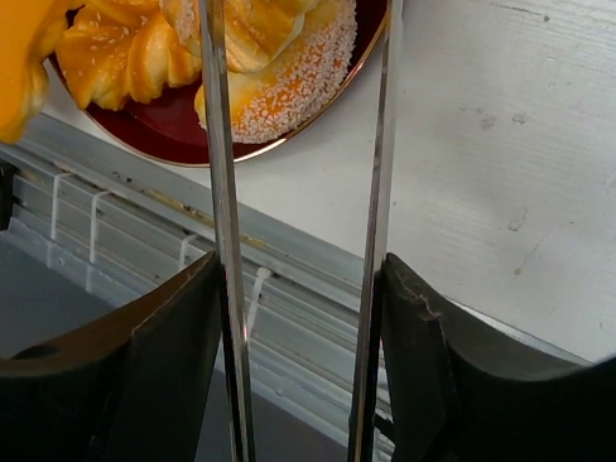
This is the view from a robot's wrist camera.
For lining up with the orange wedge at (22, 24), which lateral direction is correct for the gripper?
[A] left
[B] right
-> A
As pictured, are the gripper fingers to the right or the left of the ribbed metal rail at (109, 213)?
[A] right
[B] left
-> A
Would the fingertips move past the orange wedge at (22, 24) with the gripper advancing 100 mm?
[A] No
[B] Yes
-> A
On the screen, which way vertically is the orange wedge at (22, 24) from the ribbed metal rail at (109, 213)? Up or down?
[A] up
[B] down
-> A
